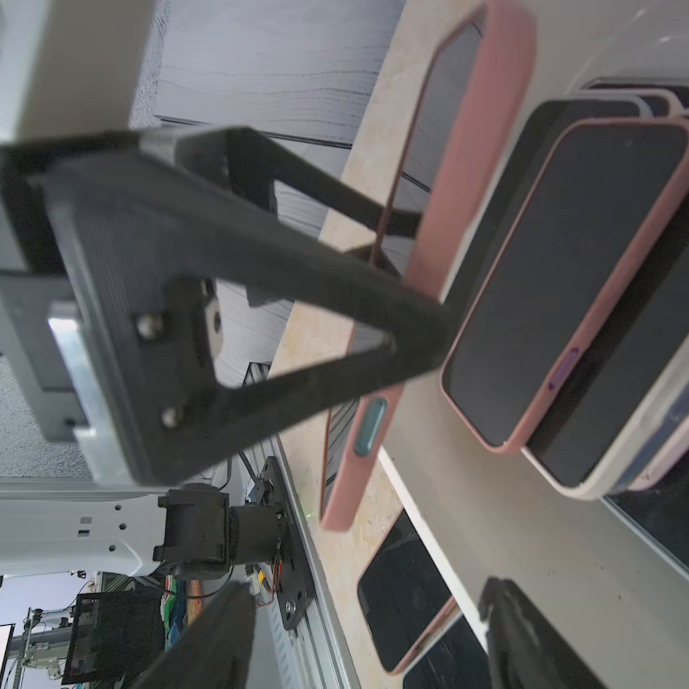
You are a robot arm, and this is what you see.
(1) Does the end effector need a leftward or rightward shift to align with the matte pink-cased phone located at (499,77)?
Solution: Right.
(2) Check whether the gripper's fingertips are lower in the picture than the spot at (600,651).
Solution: No.
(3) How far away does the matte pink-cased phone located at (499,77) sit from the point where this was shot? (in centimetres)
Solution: Roughly 8.3 centimetres.
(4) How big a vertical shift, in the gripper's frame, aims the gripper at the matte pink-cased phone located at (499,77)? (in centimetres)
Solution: Up: 10.1 centimetres.
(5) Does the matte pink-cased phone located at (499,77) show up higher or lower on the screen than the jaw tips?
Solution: Higher.
